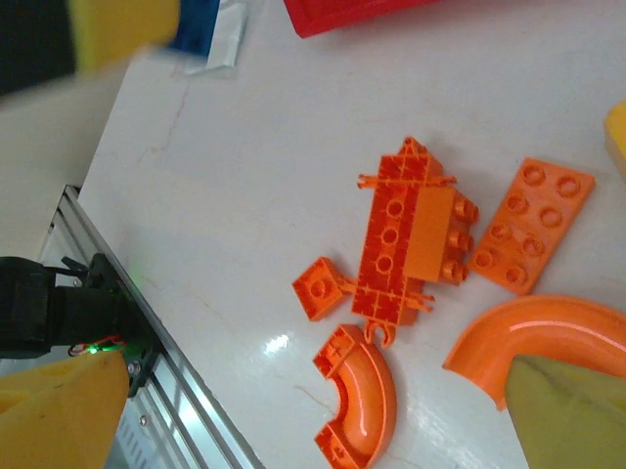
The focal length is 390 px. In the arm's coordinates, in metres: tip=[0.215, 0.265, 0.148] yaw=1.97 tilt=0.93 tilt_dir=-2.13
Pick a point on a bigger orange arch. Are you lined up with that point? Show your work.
Bigger orange arch: at (548, 326)
Going straight down, the gripper lands at: (467, 353)
Error right in the picture ≈ 0.036 m
Error up in the picture ≈ 0.012 m
Picture right, in the arm's axes = (cos(yaw), sin(yaw)) = (cos(1.97), sin(1.97)) = (-0.389, 0.921)
Picture up, in the arm's axes = (-sin(yaw), cos(yaw)) = (-0.921, -0.389)
Move = error right × picture right + error up × picture up = 0.036 × (-0.389, 0.921) + 0.012 × (-0.921, -0.389) = (-0.025, 0.028) m
New position = tip + move = (0.215, 0.265) + (-0.025, 0.028) = (0.190, 0.293) m
Distance to move = √((-0.025)² + 0.028²) = 0.038 m
Lined up (within 0.02 m)? 0.038 ≥ 0.02, so no
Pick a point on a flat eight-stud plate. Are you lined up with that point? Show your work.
Flat eight-stud plate: at (532, 227)
Going straight down, the gripper lands at: (467, 353)
Error right in the picture ≈ 0.033 m
Error up in the picture ≈ 0.059 m
Picture right, in the arm's axes = (cos(yaw), sin(yaw)) = (cos(1.97), sin(1.97)) = (-0.389, 0.921)
Picture up, in the arm's axes = (-sin(yaw), cos(yaw)) = (-0.921, -0.389)
Move = error right × picture right + error up × picture up = 0.033 × (-0.389, 0.921) + 0.059 × (-0.921, -0.389) = (-0.067, 0.007) m
New position = tip + move = (0.215, 0.265) + (-0.067, 0.007) = (0.148, 0.272) m
Distance to move = √((-0.067)² + 0.007²) = 0.067 m
Lined up (within 0.02 m)? 0.067 ≥ 0.02, so no
